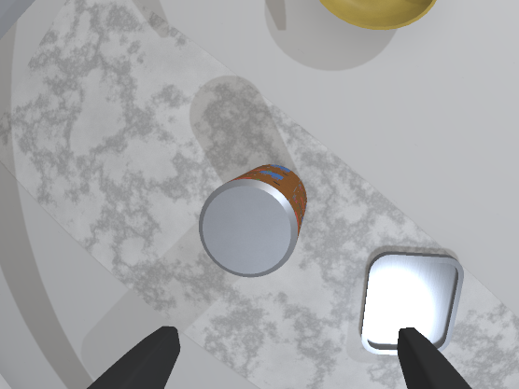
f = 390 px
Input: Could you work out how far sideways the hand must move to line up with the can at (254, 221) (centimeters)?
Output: 2.7 cm to the left, more or less.
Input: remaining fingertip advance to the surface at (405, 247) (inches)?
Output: 9.1 in ahead.
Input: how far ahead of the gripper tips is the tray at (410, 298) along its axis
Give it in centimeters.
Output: 22.6 cm in the pointing direction.
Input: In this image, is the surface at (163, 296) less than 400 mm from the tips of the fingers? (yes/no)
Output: Yes.
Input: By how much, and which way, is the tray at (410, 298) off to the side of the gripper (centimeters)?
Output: About 10.8 cm to the right.
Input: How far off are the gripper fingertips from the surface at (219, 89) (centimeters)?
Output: 27.6 cm, roughly.
